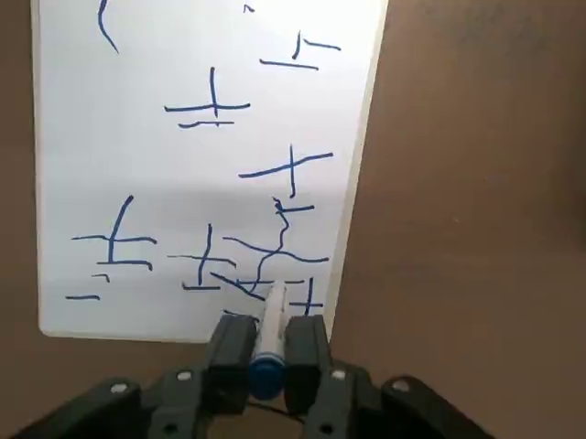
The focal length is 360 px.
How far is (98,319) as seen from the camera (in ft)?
0.873

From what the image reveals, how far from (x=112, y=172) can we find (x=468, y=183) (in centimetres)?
26.9

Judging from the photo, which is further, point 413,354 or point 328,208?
point 413,354

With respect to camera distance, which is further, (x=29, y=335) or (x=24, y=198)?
(x=29, y=335)

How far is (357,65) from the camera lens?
0.818 ft

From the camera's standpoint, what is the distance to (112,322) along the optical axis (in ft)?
0.879

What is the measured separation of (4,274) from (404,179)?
301mm

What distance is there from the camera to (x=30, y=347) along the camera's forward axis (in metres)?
0.264

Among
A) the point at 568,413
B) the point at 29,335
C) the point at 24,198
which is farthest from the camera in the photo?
the point at 568,413

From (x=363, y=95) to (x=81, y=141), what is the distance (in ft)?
0.645

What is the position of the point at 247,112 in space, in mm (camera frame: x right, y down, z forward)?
(-33, -78, 246)

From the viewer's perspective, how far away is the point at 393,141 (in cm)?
26.7

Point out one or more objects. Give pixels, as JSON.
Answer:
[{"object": "blue pen", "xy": [272, 315]}]

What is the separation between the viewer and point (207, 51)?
9.19 inches

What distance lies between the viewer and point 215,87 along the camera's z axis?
0.239 meters

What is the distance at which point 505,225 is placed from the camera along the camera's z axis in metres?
0.298

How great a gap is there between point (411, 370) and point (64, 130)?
0.335m

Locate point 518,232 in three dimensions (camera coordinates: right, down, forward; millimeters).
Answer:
(191, 8, 301)
